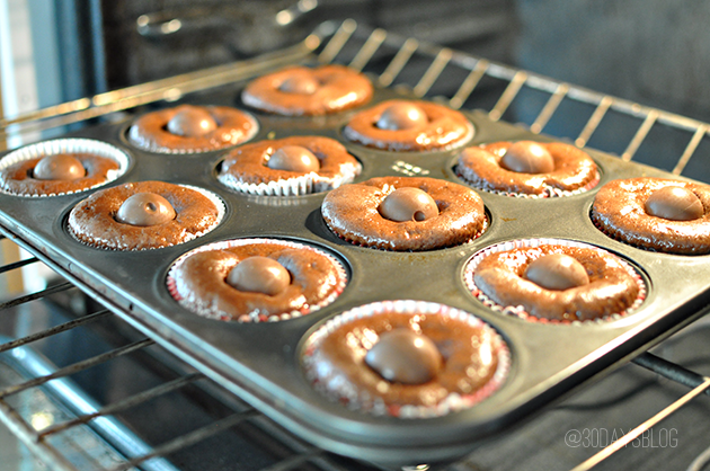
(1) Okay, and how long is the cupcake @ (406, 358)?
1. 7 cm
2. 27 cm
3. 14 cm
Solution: 1. 7 cm
